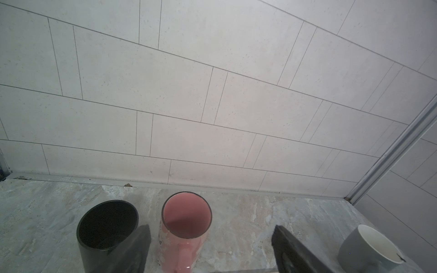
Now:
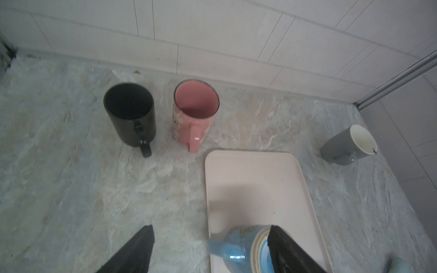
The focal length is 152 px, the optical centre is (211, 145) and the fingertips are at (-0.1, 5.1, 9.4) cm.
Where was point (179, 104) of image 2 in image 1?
[167, 220]
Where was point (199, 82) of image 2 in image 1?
[189, 194]
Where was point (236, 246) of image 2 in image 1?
out of view
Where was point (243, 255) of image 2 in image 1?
out of view
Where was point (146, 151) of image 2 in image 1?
out of view
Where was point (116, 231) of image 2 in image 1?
out of view
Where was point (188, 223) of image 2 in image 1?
out of view
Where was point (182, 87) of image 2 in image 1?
[172, 201]
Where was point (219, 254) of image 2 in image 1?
out of view
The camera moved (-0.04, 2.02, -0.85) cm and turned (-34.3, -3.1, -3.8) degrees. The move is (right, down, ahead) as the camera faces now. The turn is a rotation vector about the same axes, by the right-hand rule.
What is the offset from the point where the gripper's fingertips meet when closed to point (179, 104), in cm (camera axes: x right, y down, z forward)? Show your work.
Match in image 1: (167, 220)
Lens distortion: small, but non-square pixels can throw off triangulation
Depth by eye ≈ 31.1 cm
Right of the camera ≈ -6.4 cm
Down from the camera ≈ -7.6 cm
From the fingertips = (right, down, depth) − fingertips = (-6.4, -7.6, 31.1) − (-0.1, 5.1, 9.4) = (-6.3, -12.7, 21.7) cm
Would the fingertips close on that exact spot? no
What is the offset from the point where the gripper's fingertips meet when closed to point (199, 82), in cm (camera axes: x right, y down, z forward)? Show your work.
Match in image 1: (189, 194)
Lens distortion: small, but non-square pixels can throw off triangulation
Depth by eye ≈ 30.1 cm
Right of the camera ≈ -2.4 cm
Down from the camera ≈ -11.5 cm
From the fingertips = (right, down, depth) − fingertips = (-2.4, -11.5, 30.1) − (-0.1, 5.1, 9.4) = (-2.3, -16.6, 20.7) cm
Would the fingertips close on that exact spot? no
